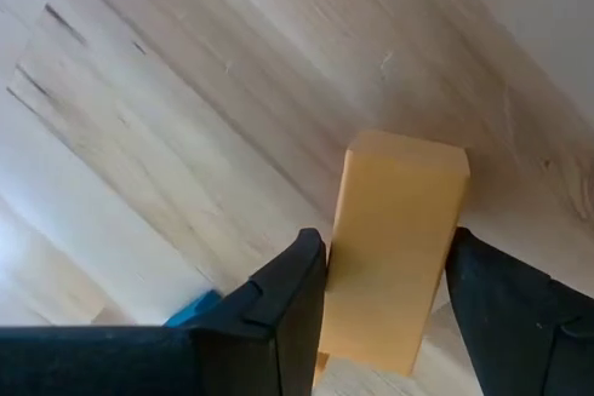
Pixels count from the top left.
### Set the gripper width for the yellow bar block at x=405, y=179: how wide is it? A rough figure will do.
My estimate is 3cm.

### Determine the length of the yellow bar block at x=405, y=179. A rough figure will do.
Roughly 6cm.

